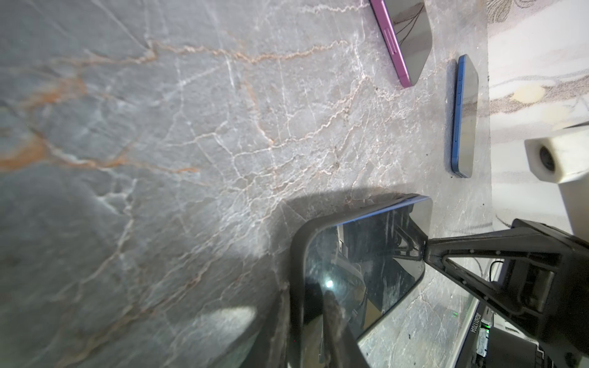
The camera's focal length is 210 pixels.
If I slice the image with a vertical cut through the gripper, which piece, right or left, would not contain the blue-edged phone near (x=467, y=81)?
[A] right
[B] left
B
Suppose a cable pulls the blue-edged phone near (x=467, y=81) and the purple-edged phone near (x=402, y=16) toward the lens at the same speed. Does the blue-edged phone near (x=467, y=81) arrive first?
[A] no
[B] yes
A
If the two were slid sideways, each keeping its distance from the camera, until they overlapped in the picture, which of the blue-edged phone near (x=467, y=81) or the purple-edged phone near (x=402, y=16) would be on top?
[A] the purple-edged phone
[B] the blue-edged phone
A
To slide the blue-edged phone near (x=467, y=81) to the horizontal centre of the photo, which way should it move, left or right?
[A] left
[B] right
A
